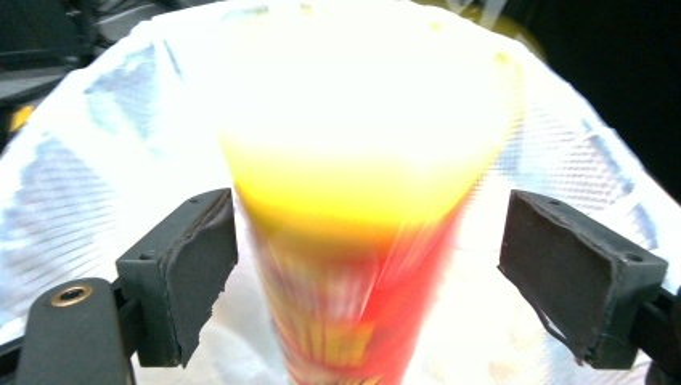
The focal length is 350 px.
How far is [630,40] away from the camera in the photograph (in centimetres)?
57.9

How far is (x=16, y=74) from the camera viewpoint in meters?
1.286

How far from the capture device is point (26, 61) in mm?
1272

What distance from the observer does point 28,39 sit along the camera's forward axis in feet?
4.029

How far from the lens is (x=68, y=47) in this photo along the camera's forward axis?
130.1 centimetres

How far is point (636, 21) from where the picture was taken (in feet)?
1.866

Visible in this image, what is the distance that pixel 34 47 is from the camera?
1.251 meters

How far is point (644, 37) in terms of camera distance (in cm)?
56.0

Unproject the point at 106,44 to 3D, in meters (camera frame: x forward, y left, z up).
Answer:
(1.444, 0.978, 0.622)

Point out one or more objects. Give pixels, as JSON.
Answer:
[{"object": "white bin bag", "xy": [103, 145]}]

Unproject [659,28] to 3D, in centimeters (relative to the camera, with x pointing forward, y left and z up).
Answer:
(54.3, -49.8, 25.8)
